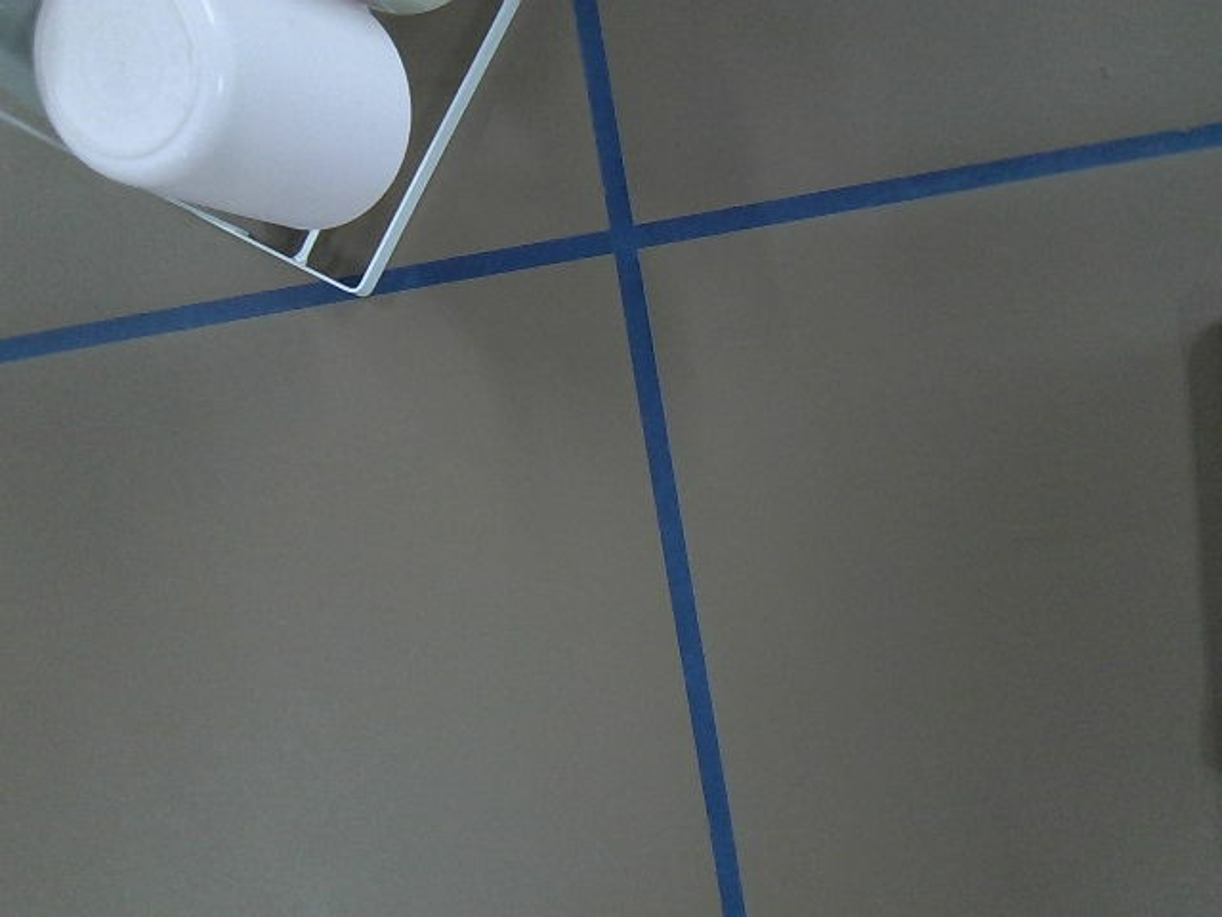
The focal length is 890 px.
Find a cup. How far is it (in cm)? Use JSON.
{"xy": [260, 109], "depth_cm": 22.5}
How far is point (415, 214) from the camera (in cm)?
37.2
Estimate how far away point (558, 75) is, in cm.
36.7
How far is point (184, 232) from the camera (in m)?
0.37
